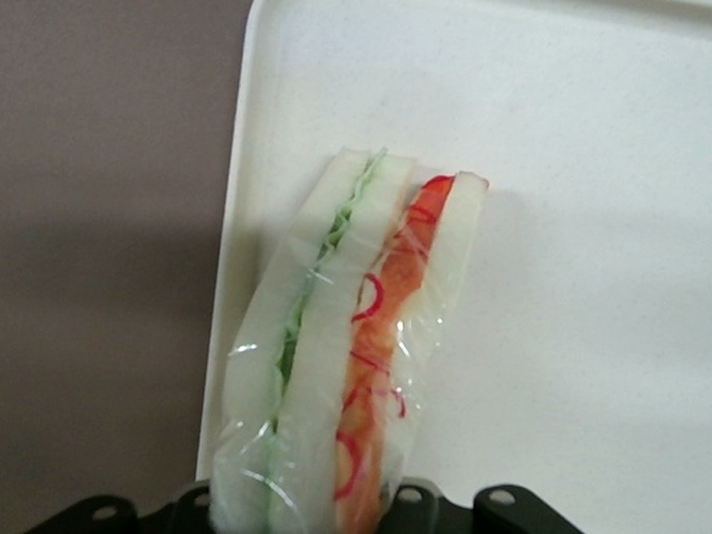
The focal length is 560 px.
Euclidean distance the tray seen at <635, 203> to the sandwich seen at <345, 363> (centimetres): 14.0
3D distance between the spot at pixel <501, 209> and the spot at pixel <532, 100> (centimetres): 4.0
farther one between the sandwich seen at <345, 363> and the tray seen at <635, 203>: tray
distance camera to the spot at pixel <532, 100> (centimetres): 19.4
